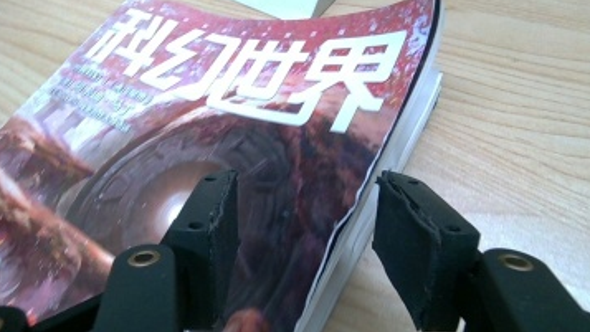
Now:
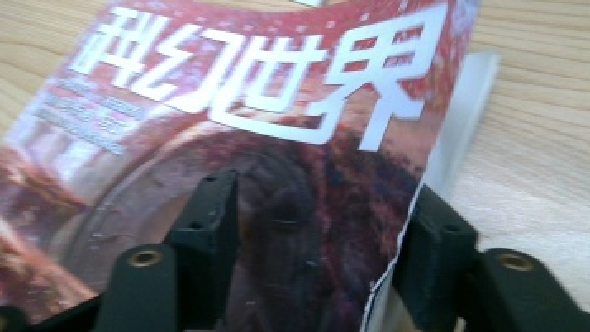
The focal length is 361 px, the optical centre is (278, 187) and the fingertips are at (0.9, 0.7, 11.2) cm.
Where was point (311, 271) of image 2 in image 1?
[285, 221]
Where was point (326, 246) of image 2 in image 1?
[298, 201]
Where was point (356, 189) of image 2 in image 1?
[325, 159]
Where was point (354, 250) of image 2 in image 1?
[321, 202]
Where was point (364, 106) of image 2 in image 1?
[336, 99]
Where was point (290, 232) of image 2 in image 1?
[269, 191]
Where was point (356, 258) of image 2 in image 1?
[322, 208]
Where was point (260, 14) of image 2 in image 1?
[256, 22]
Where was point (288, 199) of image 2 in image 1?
[269, 166]
